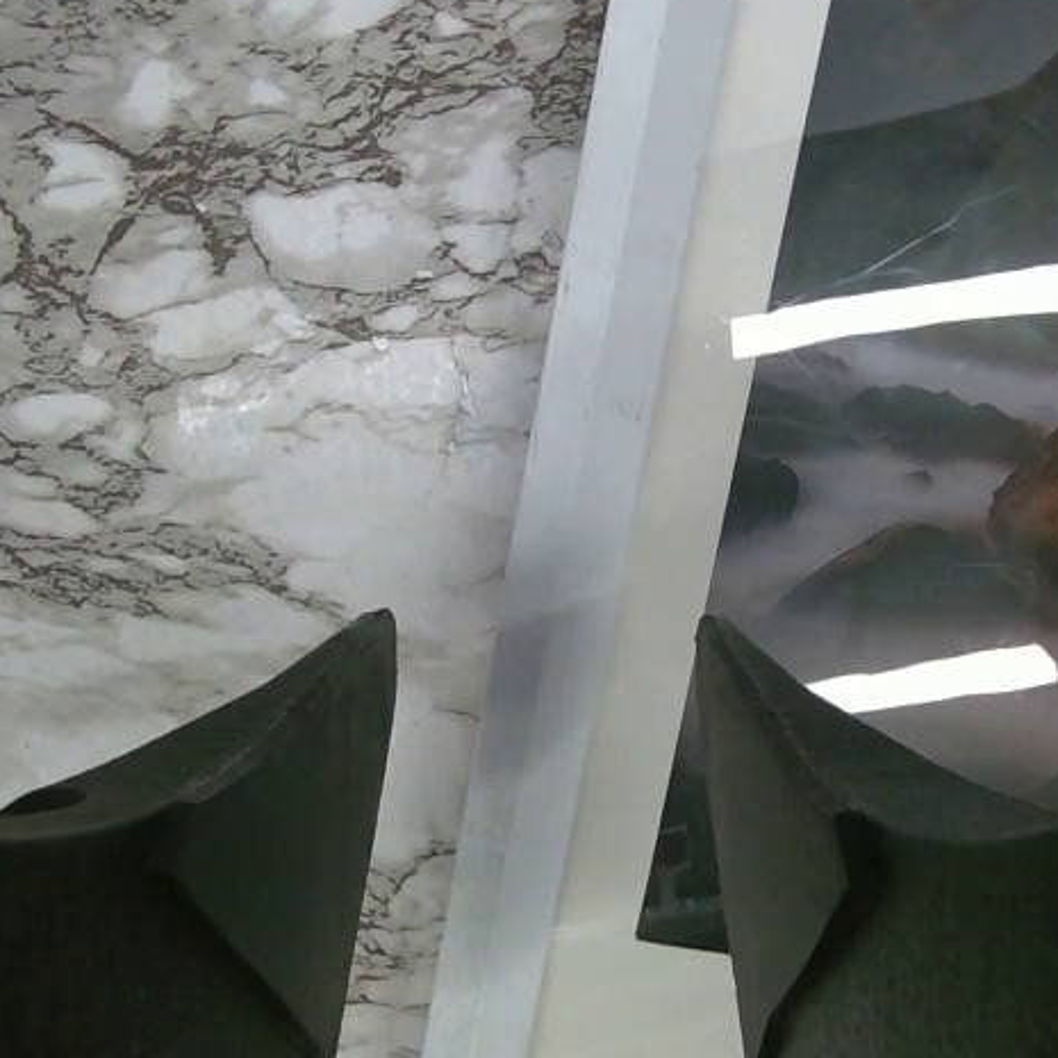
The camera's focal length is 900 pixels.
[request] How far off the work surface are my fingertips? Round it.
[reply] The tips are 0.06 metres up.
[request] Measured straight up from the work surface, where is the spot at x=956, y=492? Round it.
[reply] Its height is 0.00 metres.
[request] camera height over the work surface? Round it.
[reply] The camera is at 0.20 metres.
